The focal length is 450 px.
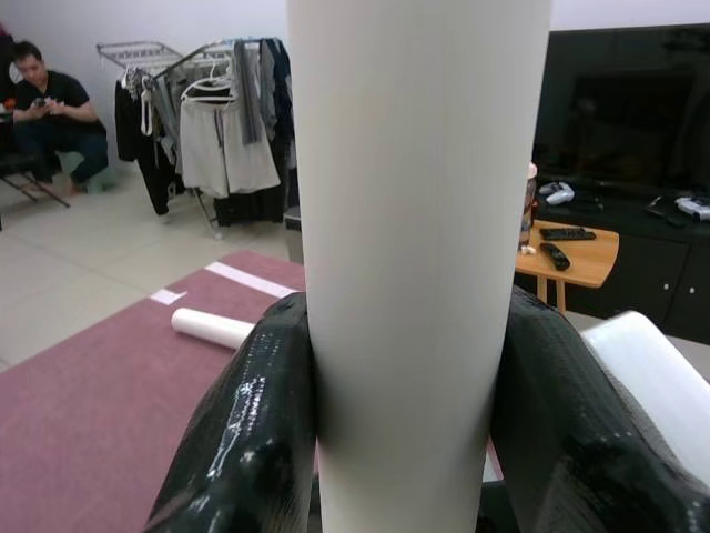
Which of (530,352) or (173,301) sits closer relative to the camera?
(530,352)

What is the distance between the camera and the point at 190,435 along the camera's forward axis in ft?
0.198

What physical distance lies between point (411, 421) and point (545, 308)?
0.030 meters

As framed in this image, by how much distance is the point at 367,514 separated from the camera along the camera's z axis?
0.083 meters

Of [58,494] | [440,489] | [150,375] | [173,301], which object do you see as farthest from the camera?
[173,301]

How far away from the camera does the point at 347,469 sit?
0.265 feet

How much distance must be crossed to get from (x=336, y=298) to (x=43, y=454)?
1.382 ft

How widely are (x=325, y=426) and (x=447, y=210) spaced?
4.5 centimetres

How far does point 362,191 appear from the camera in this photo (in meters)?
0.062

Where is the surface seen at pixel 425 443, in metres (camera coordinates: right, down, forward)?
(0.011, 0.029, 0.074)

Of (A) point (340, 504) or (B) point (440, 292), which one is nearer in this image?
(B) point (440, 292)

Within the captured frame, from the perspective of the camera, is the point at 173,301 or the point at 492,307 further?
the point at 173,301

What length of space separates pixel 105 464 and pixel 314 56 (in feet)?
1.306

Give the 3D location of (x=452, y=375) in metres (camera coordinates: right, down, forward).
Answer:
(0.014, 0.017, 0.069)

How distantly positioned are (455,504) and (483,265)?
0.151 feet

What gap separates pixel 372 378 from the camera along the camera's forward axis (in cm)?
7.0

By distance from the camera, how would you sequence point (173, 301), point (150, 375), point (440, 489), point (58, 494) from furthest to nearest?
point (173, 301) → point (150, 375) → point (58, 494) → point (440, 489)

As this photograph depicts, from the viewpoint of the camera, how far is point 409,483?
0.078 m

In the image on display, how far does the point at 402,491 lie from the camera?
0.257 feet

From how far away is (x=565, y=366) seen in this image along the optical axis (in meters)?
0.064

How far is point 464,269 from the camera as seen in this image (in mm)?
63

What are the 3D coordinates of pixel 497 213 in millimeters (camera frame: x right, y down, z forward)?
(19, -7, 63)
